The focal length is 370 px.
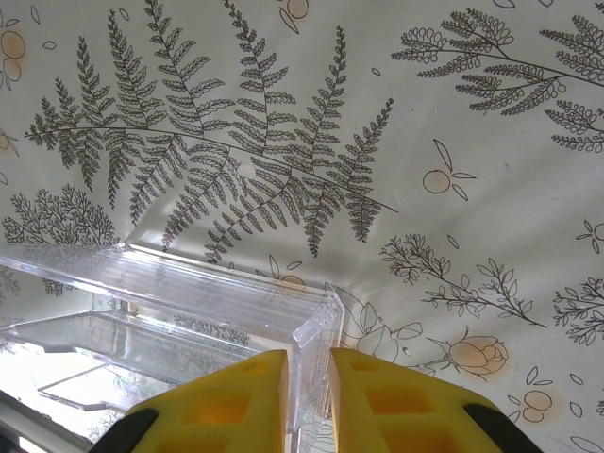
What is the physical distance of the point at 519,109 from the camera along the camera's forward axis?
0.110 meters

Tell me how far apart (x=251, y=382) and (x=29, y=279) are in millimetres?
171

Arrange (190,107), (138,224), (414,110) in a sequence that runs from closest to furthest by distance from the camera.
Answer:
(414,110), (190,107), (138,224)

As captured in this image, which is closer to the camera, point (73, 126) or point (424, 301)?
point (424, 301)

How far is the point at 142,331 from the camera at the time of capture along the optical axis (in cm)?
16.7

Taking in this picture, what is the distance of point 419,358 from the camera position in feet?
0.457

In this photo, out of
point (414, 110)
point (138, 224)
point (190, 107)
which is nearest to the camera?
point (414, 110)

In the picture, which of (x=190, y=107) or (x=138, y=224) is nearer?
(x=190, y=107)

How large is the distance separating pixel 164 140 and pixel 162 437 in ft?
0.383

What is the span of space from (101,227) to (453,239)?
5.84 inches

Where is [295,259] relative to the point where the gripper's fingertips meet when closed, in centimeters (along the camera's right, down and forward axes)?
(-0.5, -2.3, 5.0)

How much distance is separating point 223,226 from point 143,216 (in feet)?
0.124

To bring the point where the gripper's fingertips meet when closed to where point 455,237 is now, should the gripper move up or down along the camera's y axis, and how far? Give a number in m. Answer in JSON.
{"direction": "up", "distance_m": 0.032}

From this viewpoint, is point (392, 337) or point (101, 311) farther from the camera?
point (101, 311)

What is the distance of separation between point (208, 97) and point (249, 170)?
0.031 metres

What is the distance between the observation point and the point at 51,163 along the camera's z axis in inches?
6.47

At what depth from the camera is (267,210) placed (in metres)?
0.141

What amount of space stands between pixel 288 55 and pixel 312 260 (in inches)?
2.89

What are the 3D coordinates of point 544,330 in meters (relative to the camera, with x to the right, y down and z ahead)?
(0.082, 0.036, 0.124)

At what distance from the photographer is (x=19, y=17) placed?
0.150 m

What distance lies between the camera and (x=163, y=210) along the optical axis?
0.506ft

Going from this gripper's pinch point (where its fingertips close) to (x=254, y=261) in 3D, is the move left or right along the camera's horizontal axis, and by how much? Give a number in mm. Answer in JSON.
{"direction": "left", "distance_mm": 21}

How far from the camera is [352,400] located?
0.065 metres

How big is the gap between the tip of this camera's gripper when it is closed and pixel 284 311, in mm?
44

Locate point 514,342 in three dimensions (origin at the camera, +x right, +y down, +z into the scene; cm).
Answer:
(7.4, 4.1, 12.8)

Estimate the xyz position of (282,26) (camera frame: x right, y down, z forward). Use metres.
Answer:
(-0.007, -0.067, 0.123)

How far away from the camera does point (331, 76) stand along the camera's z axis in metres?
0.123
